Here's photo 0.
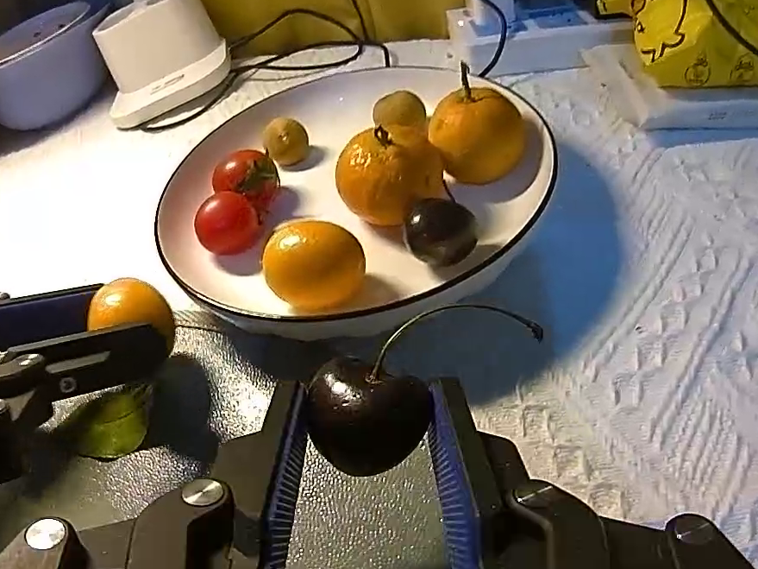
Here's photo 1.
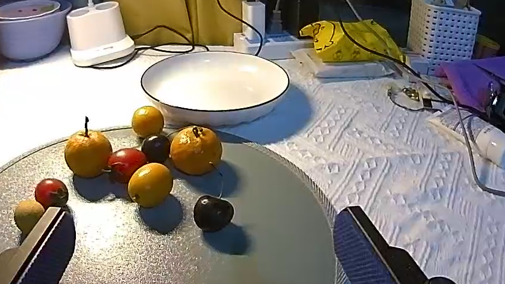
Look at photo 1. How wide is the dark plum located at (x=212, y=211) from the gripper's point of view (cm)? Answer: 2.9 cm.
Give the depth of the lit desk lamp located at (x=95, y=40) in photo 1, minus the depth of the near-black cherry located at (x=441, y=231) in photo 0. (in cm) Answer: 39.1 cm.
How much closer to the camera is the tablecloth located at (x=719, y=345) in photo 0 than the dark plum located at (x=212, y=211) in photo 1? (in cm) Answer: 9.6 cm.
